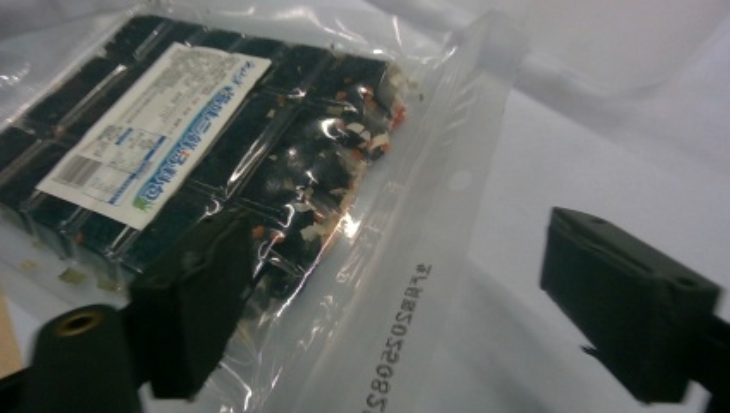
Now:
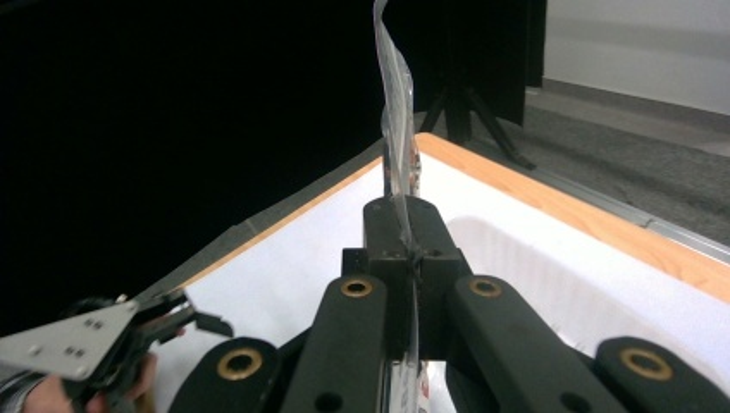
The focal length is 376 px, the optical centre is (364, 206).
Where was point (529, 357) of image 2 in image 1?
on the gripper
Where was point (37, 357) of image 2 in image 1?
out of view
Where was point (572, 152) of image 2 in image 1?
out of view
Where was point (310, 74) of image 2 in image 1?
out of view
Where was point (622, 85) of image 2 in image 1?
out of view
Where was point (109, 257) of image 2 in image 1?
out of view
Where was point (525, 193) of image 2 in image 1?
out of view
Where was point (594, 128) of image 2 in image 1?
out of view
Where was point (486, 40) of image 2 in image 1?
out of view
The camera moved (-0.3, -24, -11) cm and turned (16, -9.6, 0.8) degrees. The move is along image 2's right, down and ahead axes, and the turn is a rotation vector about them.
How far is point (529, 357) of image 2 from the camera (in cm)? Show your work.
Same point in image 1: it moves with the camera, so can't triangulate
Depth by eye ≈ 5.3 cm
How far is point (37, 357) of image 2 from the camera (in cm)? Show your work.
Same point in image 1: out of view, so can't triangulate
Depth by eye ≈ 26.5 cm
